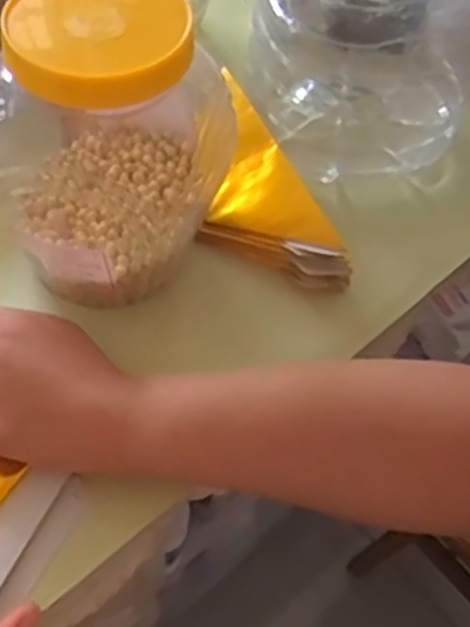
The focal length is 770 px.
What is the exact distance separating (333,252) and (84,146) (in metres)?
0.185

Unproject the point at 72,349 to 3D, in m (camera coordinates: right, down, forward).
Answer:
(-0.088, 0.019, 0.415)

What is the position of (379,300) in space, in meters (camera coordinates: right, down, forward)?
(0.094, -0.011, 0.524)

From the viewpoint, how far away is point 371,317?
51.6 cm

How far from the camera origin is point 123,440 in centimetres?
39.5

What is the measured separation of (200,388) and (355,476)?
0.088 meters

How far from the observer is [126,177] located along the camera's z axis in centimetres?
48.6

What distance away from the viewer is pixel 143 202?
47.8 cm

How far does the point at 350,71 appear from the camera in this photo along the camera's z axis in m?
0.630

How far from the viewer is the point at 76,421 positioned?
39.4 centimetres

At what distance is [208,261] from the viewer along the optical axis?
518mm

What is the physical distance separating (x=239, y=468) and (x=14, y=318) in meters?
0.140

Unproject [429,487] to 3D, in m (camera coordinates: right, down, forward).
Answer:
(0.093, 0.082, 0.405)

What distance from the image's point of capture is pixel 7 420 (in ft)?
1.303

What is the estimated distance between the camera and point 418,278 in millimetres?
543
